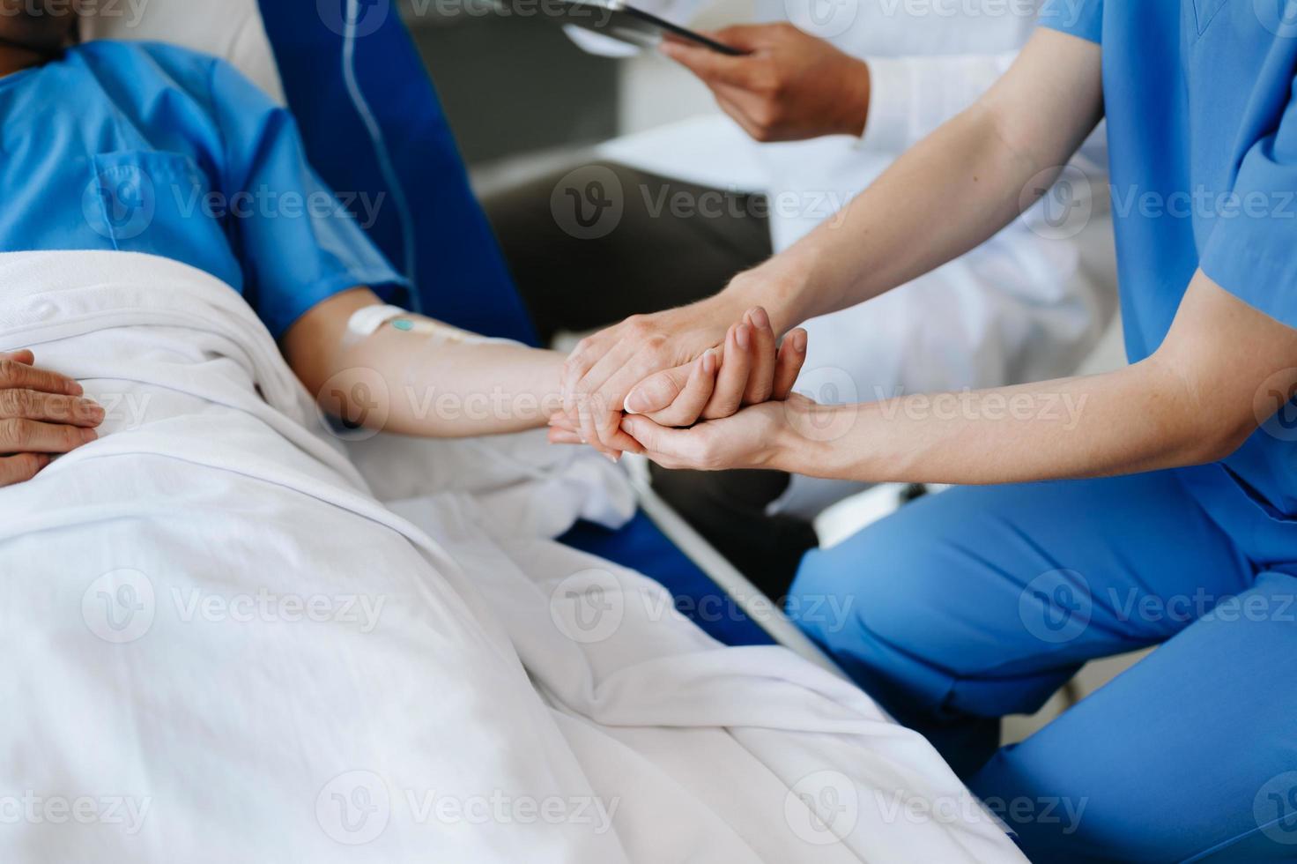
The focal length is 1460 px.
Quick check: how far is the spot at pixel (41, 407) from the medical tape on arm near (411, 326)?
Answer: 22.7 cm.
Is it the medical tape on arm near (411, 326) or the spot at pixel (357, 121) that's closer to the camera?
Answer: The medical tape on arm near (411, 326).
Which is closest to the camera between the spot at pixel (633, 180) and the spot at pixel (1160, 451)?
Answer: The spot at pixel (1160, 451).
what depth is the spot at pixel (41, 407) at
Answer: 72.8 cm.
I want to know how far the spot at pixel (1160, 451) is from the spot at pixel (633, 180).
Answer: 59.7 cm.
